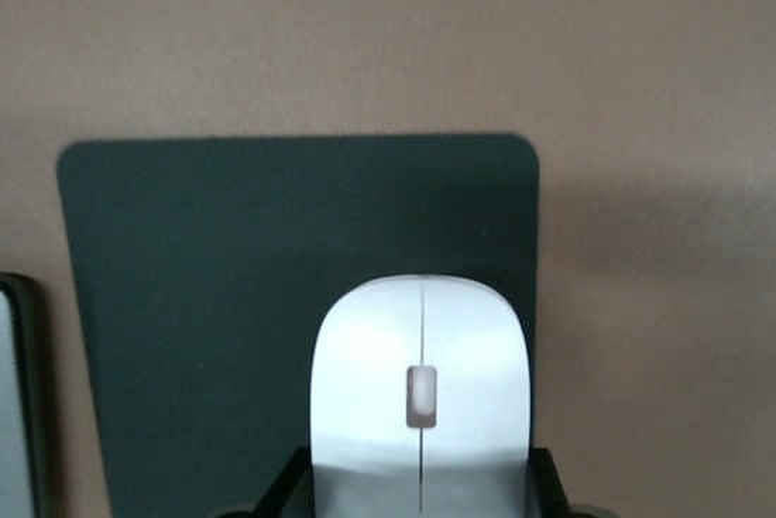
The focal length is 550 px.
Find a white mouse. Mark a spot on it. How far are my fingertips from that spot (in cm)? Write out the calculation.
Where the fingertips would meet: at (421, 493), depth ≈ 16.4 cm
White mouse: at (421, 373), depth ≈ 13.3 cm
Forward = object depth - fingertip depth = 13.3 - 16.4 = -3.1 cm
Right of the fingertips ≈ 0.2 cm
Down from the fingertips ≈ -4.1 cm
Total distance = √(forward² + right² + down²) = √((-3.1)² + 0.2² + (-4.1)²) = 5.1 cm
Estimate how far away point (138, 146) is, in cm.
18.0
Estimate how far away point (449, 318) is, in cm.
13.4
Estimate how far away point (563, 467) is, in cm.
20.2
